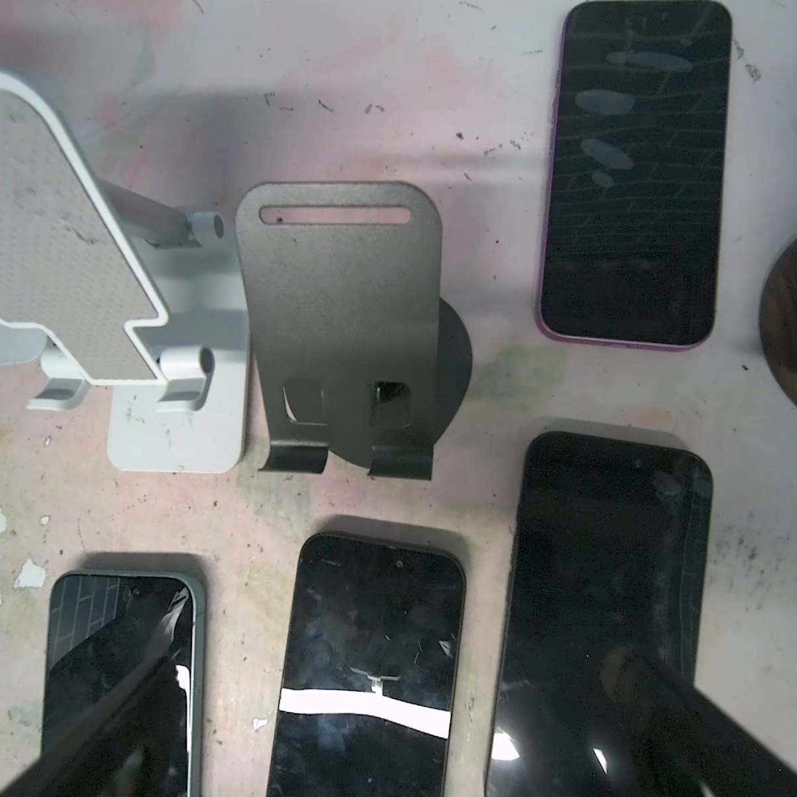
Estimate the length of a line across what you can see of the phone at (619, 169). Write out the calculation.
True size ~ 7.0 cm
Opposite edges: (552, 165), (722, 176)
Size in pixels = sqrt((722 - 552)**2 + (176 - 165)**2) = 170 px
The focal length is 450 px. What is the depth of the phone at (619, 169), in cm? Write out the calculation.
Distance = focal length * true size / size in pixels = 450 * 7.0 / 170 = 18.5 cm
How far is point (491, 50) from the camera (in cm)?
21.8
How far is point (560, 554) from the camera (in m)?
0.181
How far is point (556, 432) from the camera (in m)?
0.186
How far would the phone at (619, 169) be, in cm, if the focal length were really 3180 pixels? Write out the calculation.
Distance = focal length * true size / size in pixels = 3180 * 7.0 / 170 = 130.9 cm
